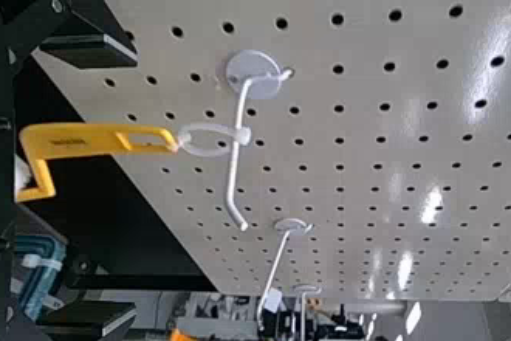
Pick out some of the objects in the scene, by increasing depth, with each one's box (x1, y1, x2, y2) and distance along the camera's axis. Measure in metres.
- white metal hook: [225, 51, 294, 231], 0.194 m
- white zip tie: [22, 254, 62, 271], 0.214 m
- white metal hook: [256, 219, 313, 330], 0.335 m

